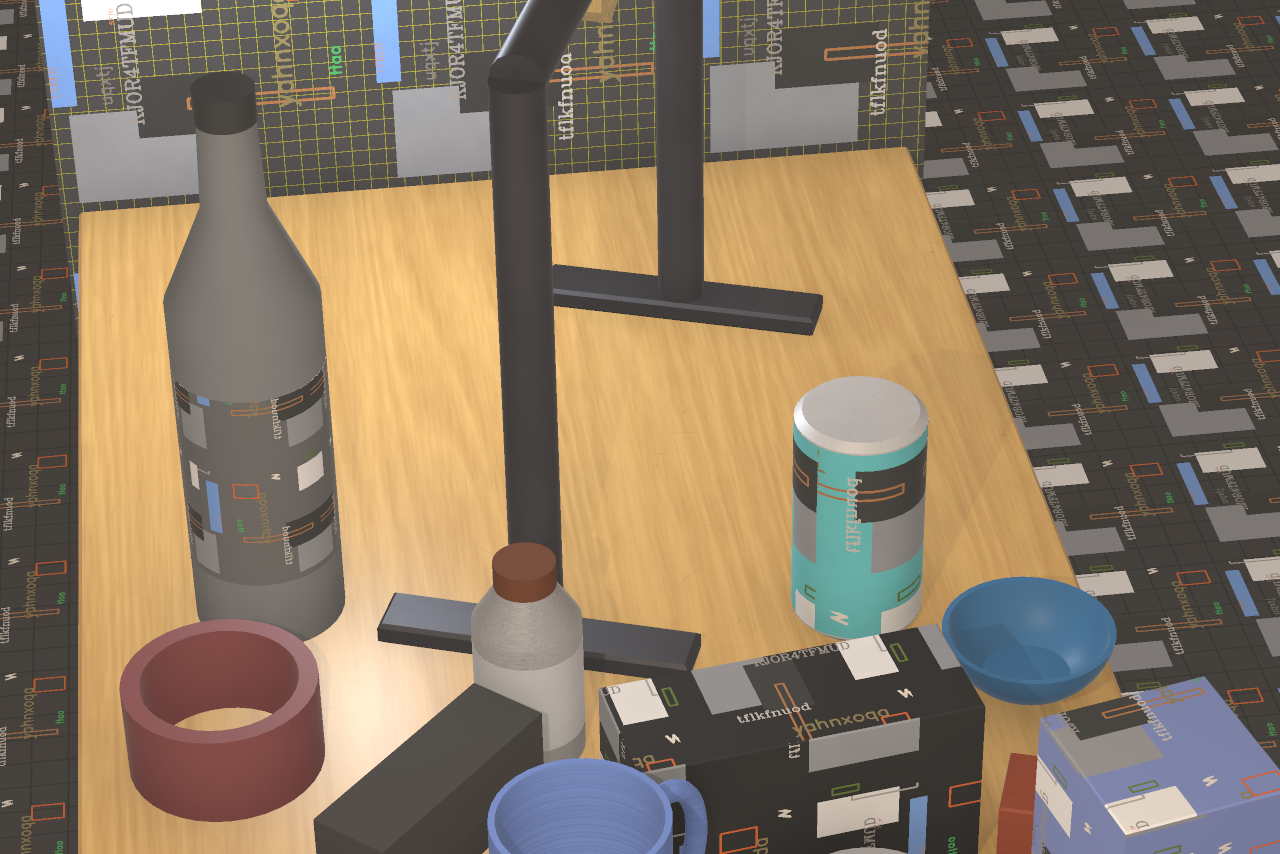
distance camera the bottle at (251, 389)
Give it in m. Somewhere near 1.66 m.
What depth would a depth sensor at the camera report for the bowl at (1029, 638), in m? I'd estimate 1.74 m.
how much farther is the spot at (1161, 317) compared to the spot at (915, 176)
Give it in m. I'd say 1.56 m.
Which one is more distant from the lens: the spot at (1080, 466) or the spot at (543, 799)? The spot at (1080, 466) sits farther back.
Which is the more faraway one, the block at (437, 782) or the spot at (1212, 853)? It would be the block at (437, 782).
